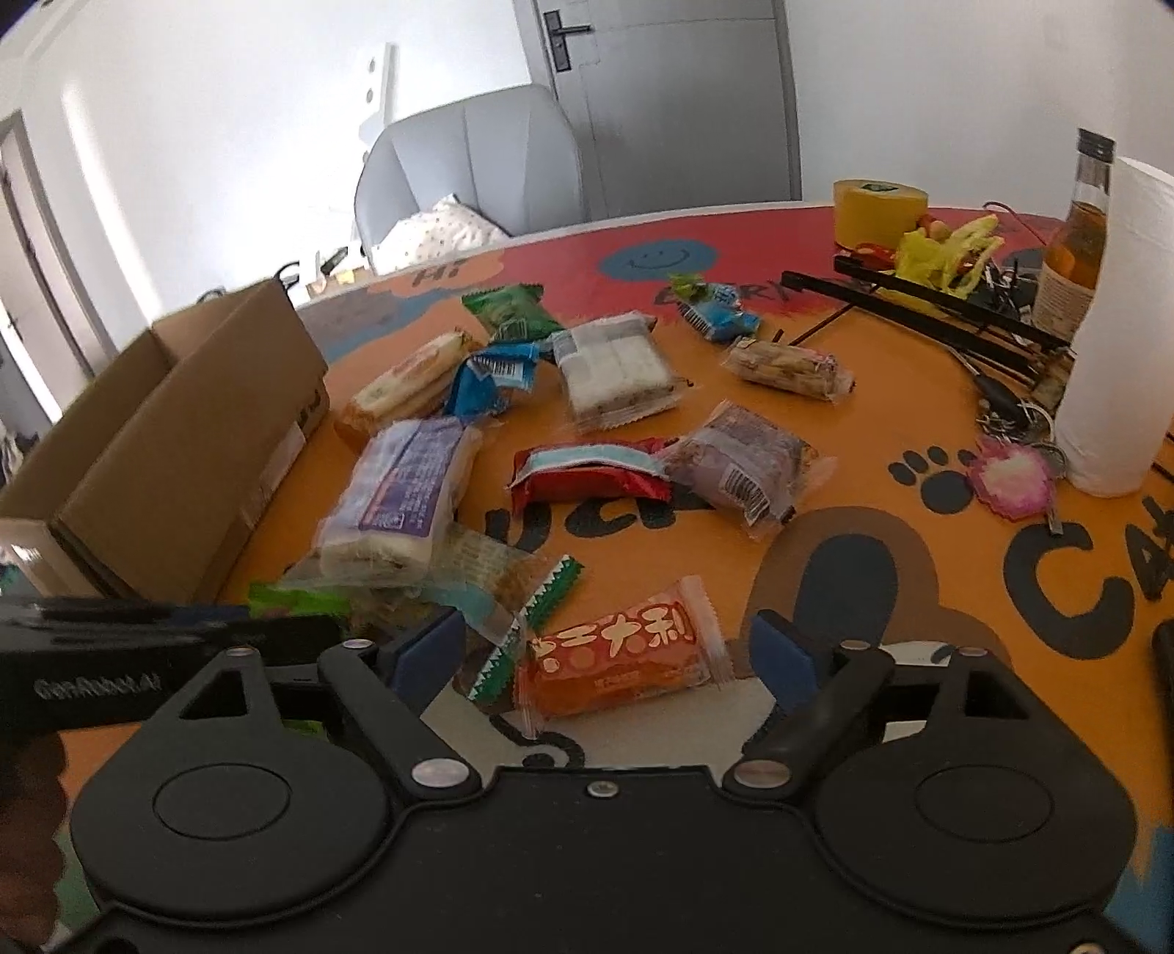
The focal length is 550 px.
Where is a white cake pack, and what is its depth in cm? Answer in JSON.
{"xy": [613, 366], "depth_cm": 26.0}
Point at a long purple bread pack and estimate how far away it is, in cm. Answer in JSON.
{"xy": [400, 500], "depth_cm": 17.9}
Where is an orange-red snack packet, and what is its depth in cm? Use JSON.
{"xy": [616, 652], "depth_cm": 15.5}
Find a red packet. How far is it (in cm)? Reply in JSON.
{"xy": [587, 470], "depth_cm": 22.3}
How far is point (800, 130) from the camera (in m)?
1.51
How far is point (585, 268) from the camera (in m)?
0.42
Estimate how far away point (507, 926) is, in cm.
3.5
